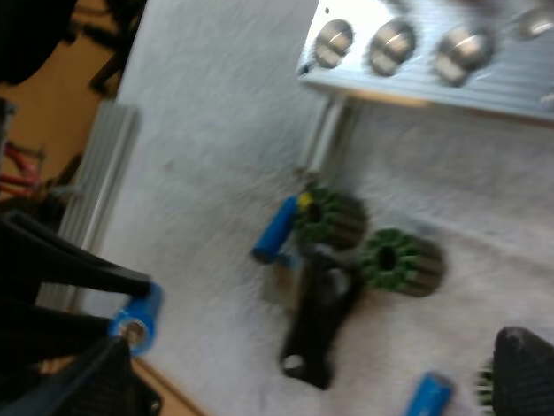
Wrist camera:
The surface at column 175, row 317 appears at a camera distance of 52.5 cm.
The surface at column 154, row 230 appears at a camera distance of 58.1 cm.
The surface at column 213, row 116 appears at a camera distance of 56.0 cm.
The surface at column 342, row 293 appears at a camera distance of 37.7 cm.
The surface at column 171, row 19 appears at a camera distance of 66.5 cm.
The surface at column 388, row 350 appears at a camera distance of 36.3 cm.
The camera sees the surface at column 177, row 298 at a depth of 53.0 cm.
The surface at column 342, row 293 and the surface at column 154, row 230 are 27.2 cm apart.
